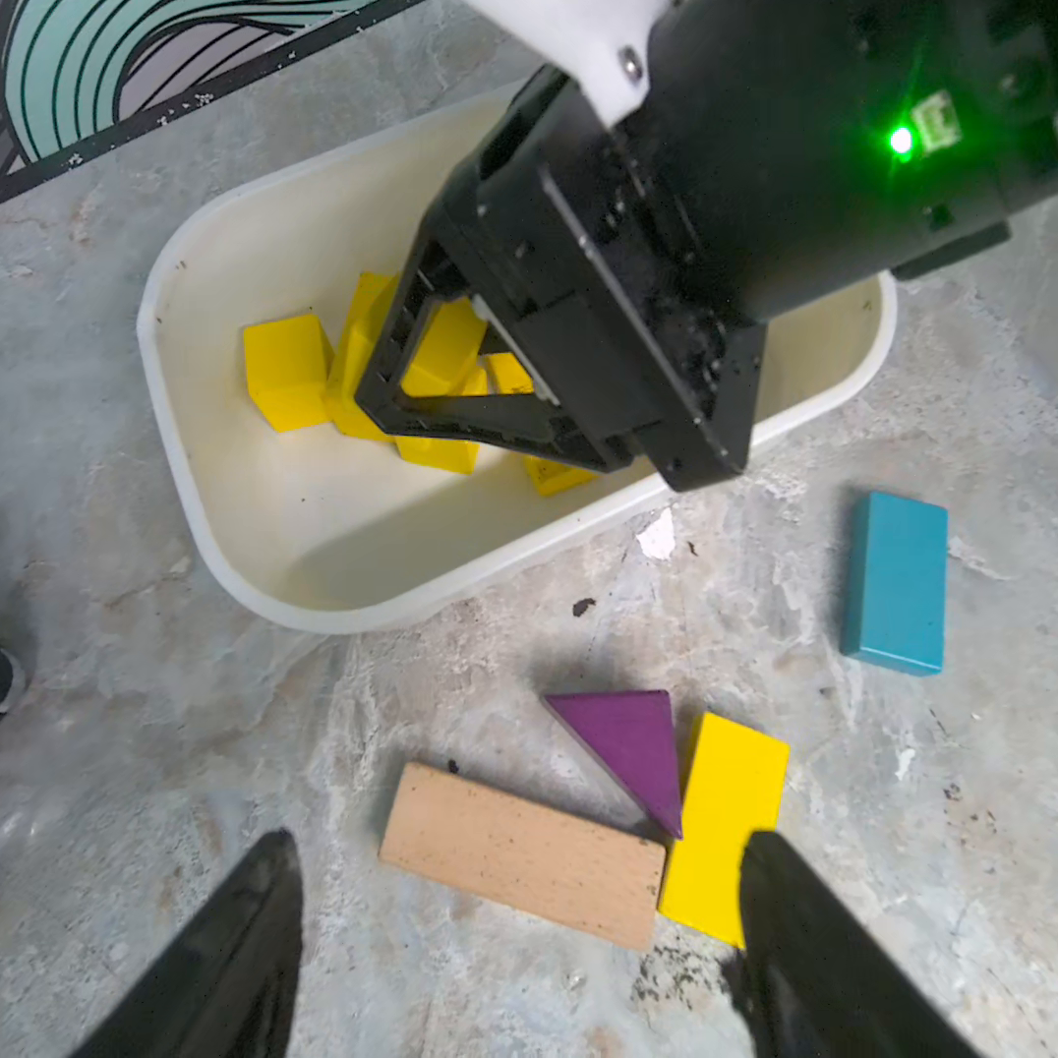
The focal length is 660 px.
### Looking at the picture, what's the actual width of the yellow cube near (x=285, y=347) (m)? Use a full sentence.
The true width of the yellow cube near (x=285, y=347) is 0.032 m.

### how far away is the white tub near (x=344, y=539) from the yellow cube near (x=285, y=347)
[m] Use a full sentence.
The segment joining the yellow cube near (x=285, y=347) and the white tub near (x=344, y=539) has a length of 0.074 m.

